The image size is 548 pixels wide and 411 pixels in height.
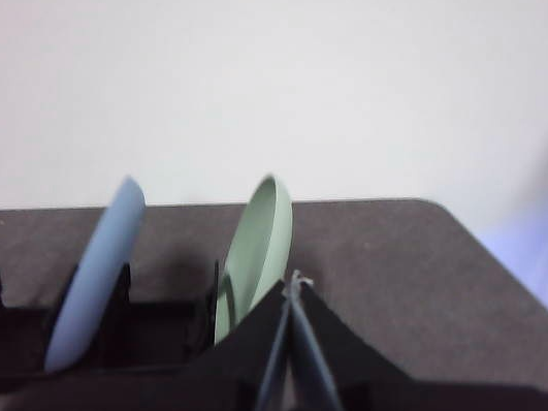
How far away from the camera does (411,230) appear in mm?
762

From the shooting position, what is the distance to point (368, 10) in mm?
709

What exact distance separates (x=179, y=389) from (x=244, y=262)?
0.483m

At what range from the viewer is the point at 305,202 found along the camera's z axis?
0.846m

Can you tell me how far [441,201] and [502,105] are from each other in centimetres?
19.8

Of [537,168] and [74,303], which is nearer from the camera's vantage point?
[74,303]

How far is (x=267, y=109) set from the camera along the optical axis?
764 mm

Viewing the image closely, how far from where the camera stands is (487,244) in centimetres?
90.8

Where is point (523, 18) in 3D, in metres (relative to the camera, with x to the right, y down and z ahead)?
(0.400, -0.301, 0.728)

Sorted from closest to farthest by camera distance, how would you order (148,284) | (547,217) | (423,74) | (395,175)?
(148,284) → (423,74) → (395,175) → (547,217)

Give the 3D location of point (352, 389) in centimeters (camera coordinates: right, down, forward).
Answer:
(1.2, 2.8, 7.0)

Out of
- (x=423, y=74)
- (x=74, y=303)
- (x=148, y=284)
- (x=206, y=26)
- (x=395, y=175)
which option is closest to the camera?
(x=74, y=303)

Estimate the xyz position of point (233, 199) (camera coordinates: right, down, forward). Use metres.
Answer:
(-0.072, -0.010, 0.831)

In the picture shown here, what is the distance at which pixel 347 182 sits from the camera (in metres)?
0.833

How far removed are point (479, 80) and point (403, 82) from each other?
13.1cm

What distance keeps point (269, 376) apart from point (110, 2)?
709 mm

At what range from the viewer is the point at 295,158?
31.67 inches

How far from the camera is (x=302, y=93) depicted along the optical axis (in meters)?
0.756

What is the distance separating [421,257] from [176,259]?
0.358 meters

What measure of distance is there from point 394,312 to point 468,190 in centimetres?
39.1

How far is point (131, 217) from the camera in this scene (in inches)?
16.29

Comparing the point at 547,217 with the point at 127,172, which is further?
the point at 547,217
